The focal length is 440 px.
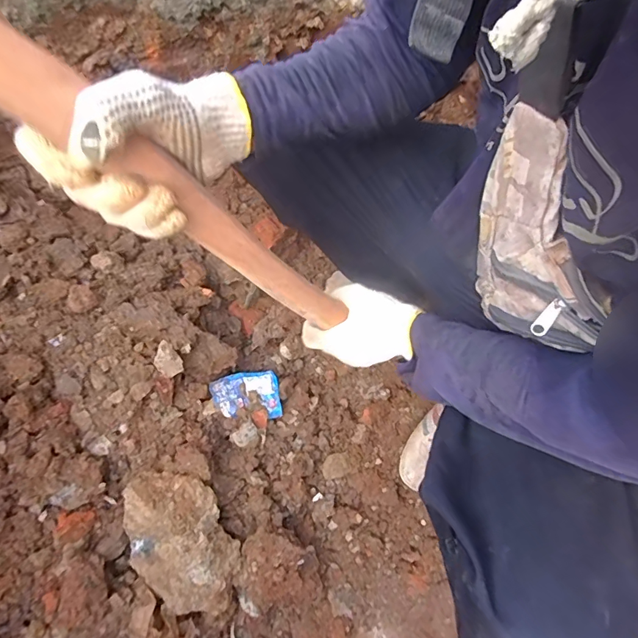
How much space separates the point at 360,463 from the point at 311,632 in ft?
0.77

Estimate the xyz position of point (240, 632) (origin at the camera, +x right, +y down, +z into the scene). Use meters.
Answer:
(-0.110, 0.435, 0.604)

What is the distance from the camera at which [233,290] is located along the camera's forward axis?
0.72 meters

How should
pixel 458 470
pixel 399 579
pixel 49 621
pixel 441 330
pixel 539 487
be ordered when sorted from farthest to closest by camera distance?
pixel 399 579 → pixel 49 621 → pixel 441 330 → pixel 458 470 → pixel 539 487

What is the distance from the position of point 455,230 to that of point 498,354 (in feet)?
0.40

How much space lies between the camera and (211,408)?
62.1 cm

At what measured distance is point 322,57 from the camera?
0.36 meters

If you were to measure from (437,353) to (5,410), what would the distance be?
0.57 metres

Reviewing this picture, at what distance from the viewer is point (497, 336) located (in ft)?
1.32

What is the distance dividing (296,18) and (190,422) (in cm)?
56.3

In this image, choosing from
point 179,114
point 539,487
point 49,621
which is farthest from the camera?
point 49,621

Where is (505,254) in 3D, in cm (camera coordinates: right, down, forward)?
(13.6, -4.7, 31.8)

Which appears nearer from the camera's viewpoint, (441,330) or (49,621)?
(441,330)

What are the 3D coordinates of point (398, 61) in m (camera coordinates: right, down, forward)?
(0.069, -0.222, 0.376)

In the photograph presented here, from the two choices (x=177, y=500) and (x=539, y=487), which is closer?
(x=539, y=487)

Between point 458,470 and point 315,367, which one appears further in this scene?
point 315,367

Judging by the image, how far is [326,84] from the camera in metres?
0.36

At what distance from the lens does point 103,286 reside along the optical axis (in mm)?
645

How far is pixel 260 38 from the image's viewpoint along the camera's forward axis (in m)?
0.58

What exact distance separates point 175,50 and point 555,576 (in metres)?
0.67

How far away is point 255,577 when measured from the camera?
21.23 inches

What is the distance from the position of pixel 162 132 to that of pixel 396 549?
2.001 feet

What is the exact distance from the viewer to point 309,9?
1.893 feet
